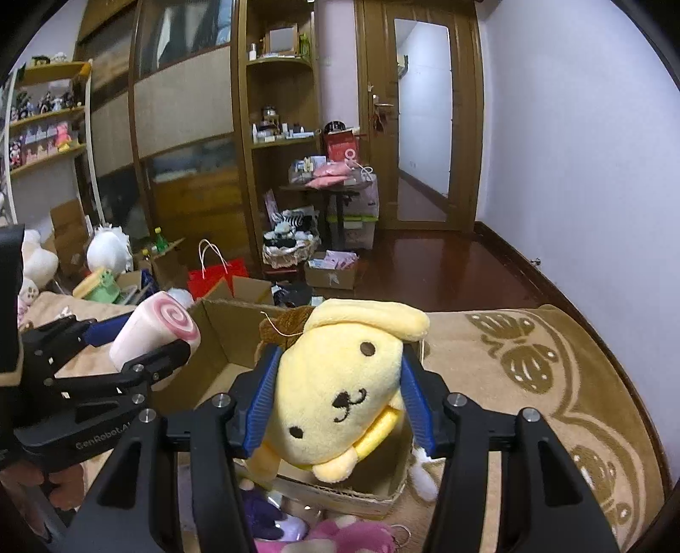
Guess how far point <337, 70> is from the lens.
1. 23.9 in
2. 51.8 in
2

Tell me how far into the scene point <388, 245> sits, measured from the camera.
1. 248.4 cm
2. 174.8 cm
2

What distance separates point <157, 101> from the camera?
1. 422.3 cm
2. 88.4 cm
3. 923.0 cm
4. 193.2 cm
2

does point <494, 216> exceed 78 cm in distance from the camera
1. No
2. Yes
2

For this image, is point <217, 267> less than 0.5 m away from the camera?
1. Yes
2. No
2

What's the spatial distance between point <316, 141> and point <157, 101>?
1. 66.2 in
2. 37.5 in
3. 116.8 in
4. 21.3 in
2

